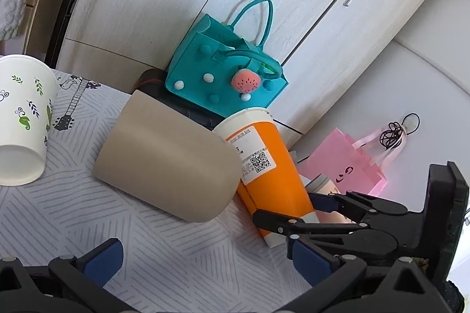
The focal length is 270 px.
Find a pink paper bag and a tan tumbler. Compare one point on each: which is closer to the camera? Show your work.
Pink paper bag: at (347, 158), depth ≈ 83.2 cm
Tan tumbler: at (167, 165), depth ≈ 17.9 cm
Compare the depths: 17.9 < 83.2
Closer: tan tumbler
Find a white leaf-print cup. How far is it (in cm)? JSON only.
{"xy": [14, 126], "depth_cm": 12.7}
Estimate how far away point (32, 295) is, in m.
0.059
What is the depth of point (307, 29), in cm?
73.6
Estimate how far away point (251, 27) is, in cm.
71.2
